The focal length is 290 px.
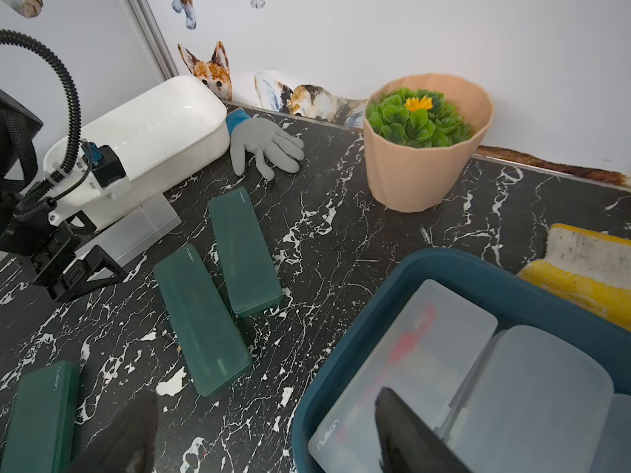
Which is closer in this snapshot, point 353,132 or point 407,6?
point 407,6

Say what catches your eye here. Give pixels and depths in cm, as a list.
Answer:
- blue tub (335, 357): 26.8 cm

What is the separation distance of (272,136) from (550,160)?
1.387 ft

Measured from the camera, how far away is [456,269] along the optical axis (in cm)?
31.8

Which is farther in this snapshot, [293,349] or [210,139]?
[210,139]

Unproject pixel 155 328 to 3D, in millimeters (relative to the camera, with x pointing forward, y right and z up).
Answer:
(371, -228, -122)

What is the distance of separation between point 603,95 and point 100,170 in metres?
0.59

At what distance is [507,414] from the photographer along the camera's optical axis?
26.0 cm

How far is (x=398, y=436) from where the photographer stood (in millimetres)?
85

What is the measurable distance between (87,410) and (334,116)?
0.60m

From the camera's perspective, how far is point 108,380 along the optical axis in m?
0.34

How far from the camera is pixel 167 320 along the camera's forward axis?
377 millimetres

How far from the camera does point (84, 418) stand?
1.036ft

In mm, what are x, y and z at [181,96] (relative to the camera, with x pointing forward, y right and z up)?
(611, -308, 297)

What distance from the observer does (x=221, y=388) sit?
0.32m

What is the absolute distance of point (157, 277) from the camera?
0.38 meters

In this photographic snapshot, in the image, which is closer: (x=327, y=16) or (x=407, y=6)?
(x=407, y=6)

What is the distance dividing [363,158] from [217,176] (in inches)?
10.38
